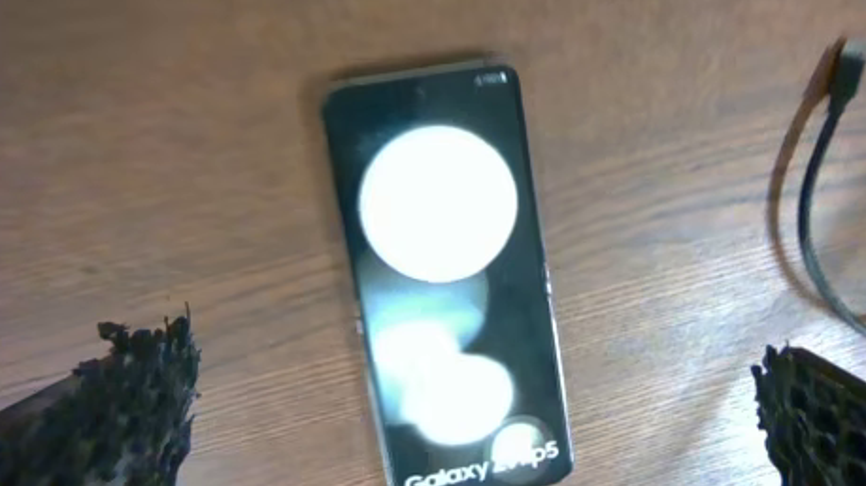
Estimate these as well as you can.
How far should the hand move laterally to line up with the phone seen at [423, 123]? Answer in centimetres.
Left: 2.3 cm

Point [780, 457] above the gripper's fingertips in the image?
No

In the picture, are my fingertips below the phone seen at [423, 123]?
Yes

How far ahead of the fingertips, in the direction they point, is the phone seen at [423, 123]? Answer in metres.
Approx. 0.131 m

